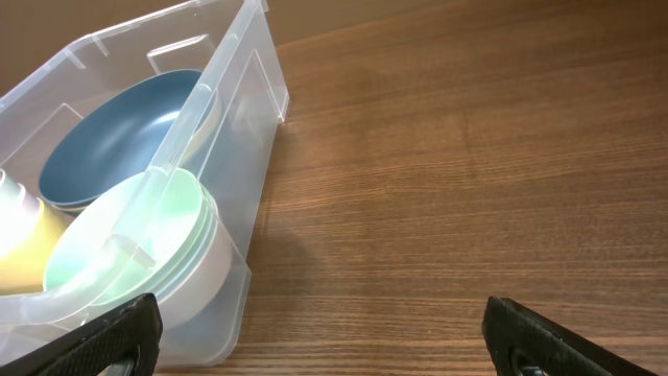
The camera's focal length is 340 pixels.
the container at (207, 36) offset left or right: Left by 6 in
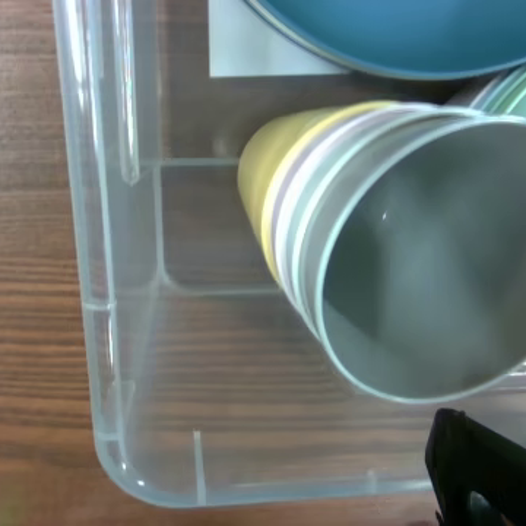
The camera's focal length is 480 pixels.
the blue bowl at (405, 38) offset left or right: Right by 3 in
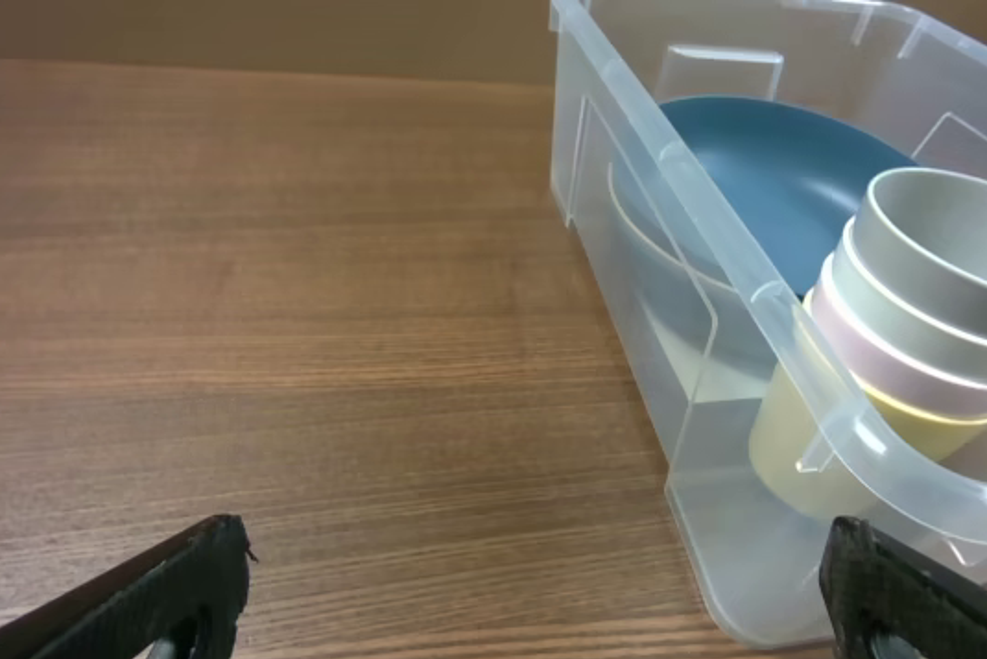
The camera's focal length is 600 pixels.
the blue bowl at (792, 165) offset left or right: Right by 7 in
